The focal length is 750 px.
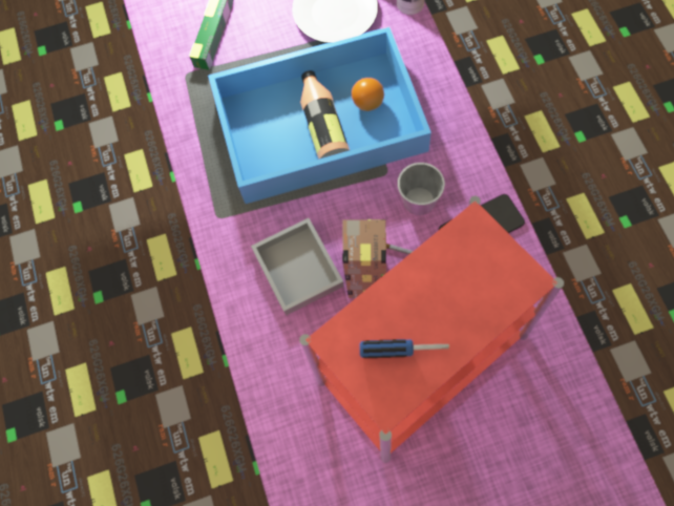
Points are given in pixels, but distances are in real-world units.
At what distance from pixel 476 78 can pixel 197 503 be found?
5.256 ft

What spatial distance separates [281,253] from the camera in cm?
143.1

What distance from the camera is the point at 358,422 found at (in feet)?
4.276

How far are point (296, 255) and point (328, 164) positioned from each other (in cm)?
18.4

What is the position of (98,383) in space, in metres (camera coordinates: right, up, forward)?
(-0.699, -0.382, 2.221)

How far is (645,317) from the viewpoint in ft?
7.180

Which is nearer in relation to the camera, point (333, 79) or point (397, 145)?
point (397, 145)

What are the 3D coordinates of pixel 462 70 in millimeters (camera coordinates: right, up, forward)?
(428, 622, 2533)

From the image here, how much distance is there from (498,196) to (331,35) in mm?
507

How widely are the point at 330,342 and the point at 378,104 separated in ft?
2.025

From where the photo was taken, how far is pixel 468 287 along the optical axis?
1.075 meters

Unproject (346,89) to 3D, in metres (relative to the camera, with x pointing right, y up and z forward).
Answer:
(0.021, 0.340, 1.554)

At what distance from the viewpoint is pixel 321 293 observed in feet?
4.517

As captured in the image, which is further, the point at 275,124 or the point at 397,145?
the point at 275,124

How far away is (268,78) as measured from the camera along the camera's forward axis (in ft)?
5.071

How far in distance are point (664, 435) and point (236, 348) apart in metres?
1.339

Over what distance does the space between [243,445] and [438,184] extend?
1.087 meters

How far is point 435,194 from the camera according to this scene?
1.437 metres

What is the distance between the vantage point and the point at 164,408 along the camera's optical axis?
2182 millimetres

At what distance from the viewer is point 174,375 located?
2215 millimetres
